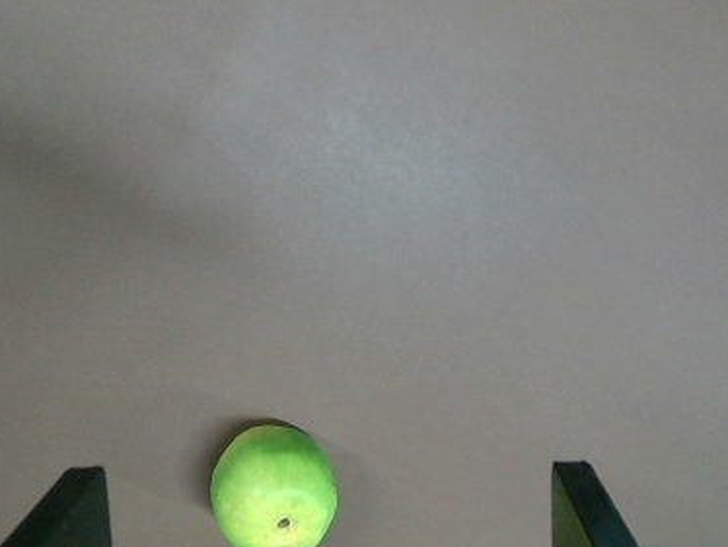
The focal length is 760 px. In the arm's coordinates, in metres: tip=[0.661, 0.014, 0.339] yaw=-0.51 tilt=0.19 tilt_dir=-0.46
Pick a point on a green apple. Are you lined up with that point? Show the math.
Green apple: pixel (273, 487)
Where the gripper would land: (261, 243)
Offset right in the picture ≈ 0.000 m
Offset up in the picture ≈ -0.137 m
Picture right, in the arm's axes = (cos(yaw), sin(yaw)) = (cos(-0.51), sin(-0.51)) = (0.873, -0.488)
Picture up, in the arm's axes = (-sin(yaw), cos(yaw)) = (0.488, 0.873)
Move = offset right · picture right + offset up · picture up = 0.000 · (0.873, -0.488) + (-0.137) · (0.488, 0.873) = (-0.067, -0.120) m
Target = tip + move = (0.661, 0.014) + (-0.067, -0.120) = (0.594, -0.106) m
Length of the move = √((-0.067)² + (-0.120)²) = 0.137 m
Lined up (within 0.02 m)? 0.137 ≥ 0.02, so no
